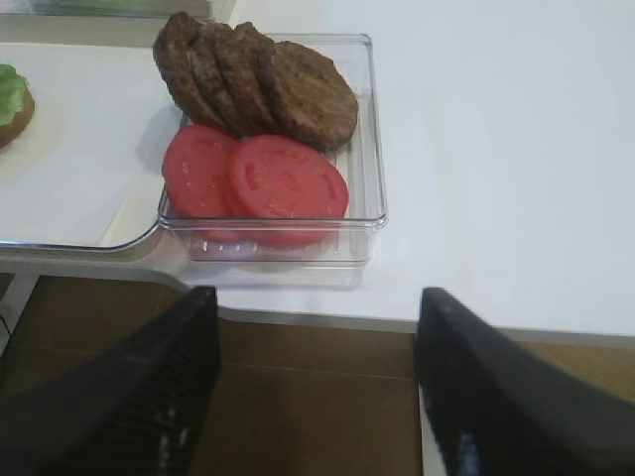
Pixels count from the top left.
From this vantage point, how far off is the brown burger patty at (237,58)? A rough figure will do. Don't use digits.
Thirty-three centimetres.
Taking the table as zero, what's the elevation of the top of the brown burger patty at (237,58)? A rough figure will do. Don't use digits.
Eight centimetres.
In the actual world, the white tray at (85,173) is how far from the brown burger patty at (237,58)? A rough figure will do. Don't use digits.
Fourteen centimetres.
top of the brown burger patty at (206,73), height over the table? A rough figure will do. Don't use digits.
Eight centimetres.
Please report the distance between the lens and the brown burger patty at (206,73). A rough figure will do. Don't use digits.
Thirty-two centimetres.
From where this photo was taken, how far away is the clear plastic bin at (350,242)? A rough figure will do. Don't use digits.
Thirty-two centimetres.
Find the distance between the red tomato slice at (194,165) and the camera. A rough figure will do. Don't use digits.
Thirty centimetres.
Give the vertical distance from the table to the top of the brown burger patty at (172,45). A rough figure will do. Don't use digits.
Eight centimetres.
